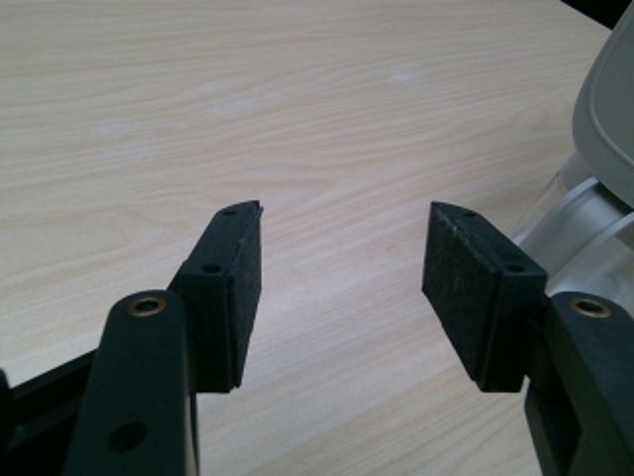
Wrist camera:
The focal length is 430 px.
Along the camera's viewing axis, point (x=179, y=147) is 10.8 in out.
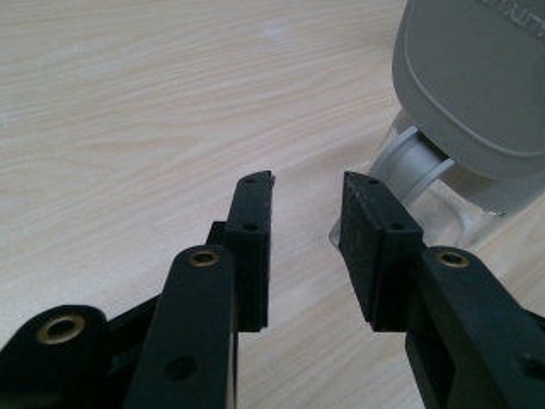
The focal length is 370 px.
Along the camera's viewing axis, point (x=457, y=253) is 3.0 in out.
